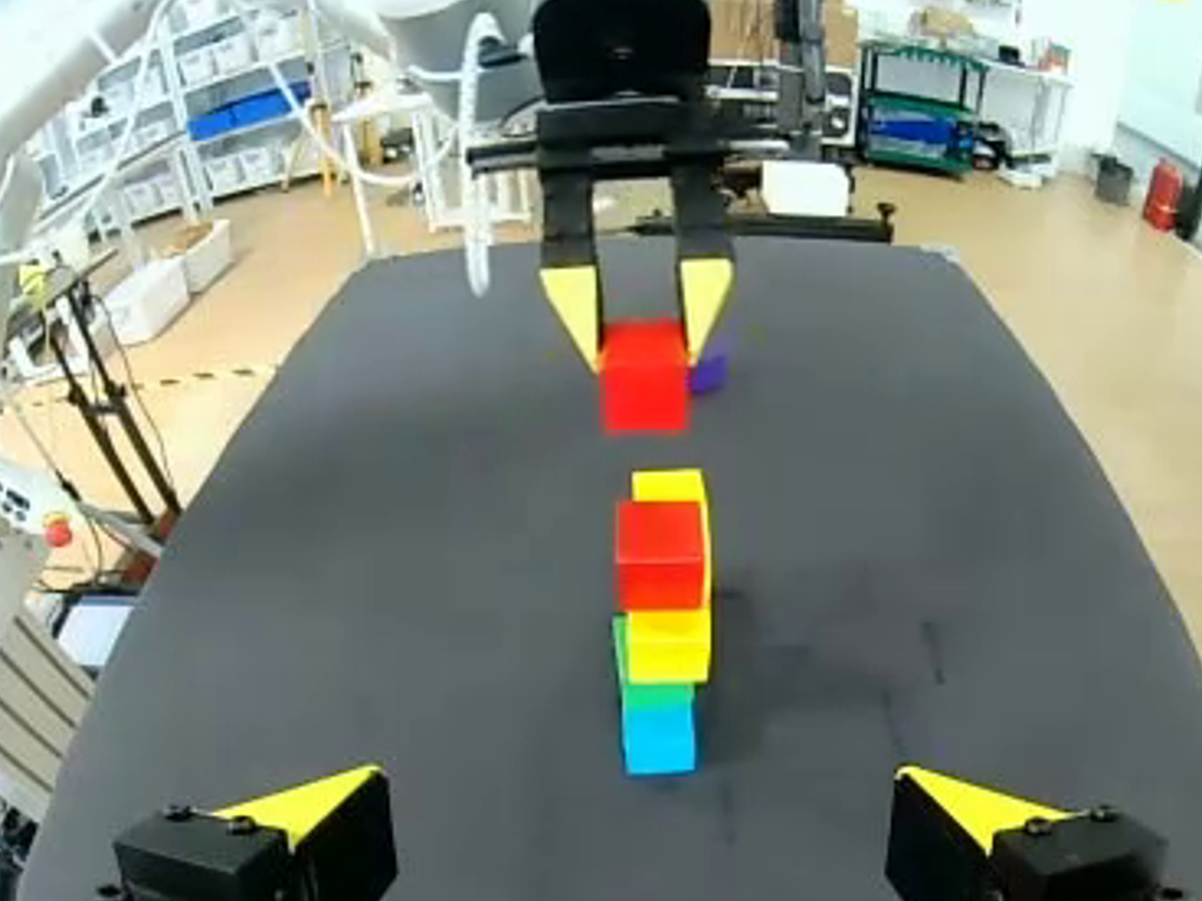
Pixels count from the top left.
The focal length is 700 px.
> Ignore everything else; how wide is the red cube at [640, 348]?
3.0 cm
